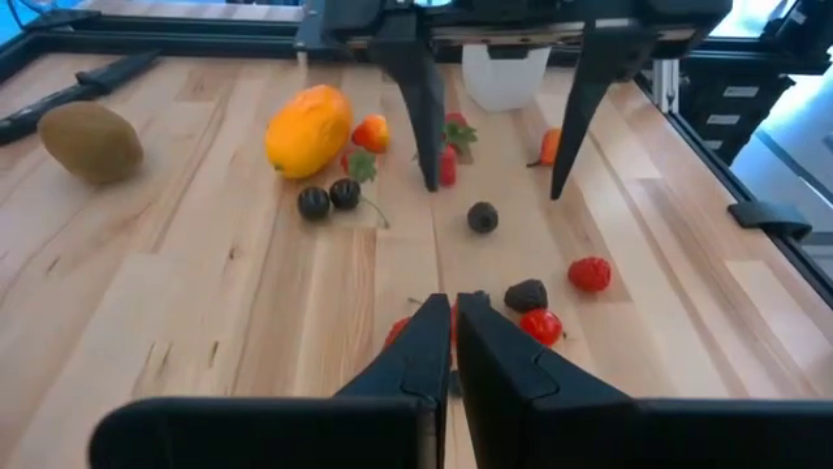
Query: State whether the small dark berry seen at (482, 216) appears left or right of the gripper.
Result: Going by the photo, right.
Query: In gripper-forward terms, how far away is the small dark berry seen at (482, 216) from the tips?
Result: Around 8.0 in to go.
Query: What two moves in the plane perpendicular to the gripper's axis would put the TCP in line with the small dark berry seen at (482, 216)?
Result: Go 1.4 in to the right and 1.4 in down.
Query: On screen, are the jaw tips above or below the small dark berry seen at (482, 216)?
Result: The jaw tips appear below the small dark berry seen at (482, 216) in the photo.
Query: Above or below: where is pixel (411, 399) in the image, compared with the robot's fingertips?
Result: Pixel (411, 399) appears below the robot's fingertips in the image.
